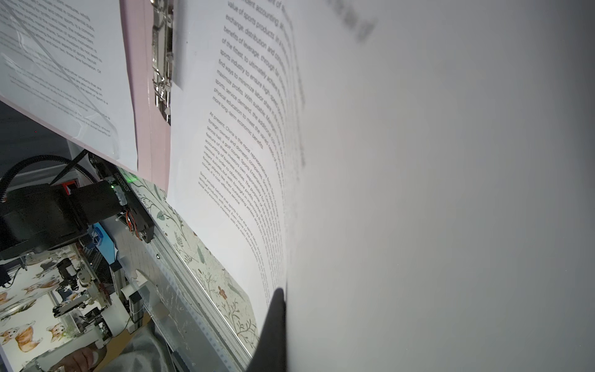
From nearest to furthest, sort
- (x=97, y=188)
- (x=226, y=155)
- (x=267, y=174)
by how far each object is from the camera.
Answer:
(x=267, y=174) → (x=226, y=155) → (x=97, y=188)

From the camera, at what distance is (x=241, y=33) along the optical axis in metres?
0.116

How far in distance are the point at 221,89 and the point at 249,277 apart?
0.170 meters

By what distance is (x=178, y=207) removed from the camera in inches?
10.13

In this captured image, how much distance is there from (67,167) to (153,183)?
213 millimetres

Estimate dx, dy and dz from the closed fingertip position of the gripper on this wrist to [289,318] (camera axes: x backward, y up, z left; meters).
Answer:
(-0.056, -0.042, -0.002)

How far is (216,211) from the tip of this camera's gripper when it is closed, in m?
0.137

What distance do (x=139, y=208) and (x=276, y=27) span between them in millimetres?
380

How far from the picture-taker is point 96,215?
1.160ft

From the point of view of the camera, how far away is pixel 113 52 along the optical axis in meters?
0.190

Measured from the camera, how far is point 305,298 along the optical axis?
16.0cm

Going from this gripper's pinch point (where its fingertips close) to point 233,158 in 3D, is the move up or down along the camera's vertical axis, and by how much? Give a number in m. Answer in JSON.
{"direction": "up", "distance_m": 0.067}

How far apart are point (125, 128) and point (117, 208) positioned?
0.677 ft

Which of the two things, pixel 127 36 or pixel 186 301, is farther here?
pixel 186 301

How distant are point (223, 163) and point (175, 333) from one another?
1.941 feet

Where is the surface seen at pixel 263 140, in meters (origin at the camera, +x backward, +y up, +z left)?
(-0.137, 0.025, 0.016)

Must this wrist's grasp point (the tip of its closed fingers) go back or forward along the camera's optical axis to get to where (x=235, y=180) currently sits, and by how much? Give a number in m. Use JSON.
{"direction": "forward", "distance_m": 0.079}

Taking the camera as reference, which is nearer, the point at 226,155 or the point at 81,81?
the point at 226,155

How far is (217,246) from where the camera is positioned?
0.234m

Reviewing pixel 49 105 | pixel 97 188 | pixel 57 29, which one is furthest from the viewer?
pixel 97 188

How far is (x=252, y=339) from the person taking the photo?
27.8 cm

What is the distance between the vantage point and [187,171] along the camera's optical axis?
21.6cm

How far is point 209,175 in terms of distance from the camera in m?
0.195

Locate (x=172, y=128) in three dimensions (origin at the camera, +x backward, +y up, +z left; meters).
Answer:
(-0.203, 0.048, 0.112)

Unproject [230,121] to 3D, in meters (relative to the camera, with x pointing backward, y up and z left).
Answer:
(-0.150, 0.041, 0.041)

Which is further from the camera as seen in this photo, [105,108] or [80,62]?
[105,108]
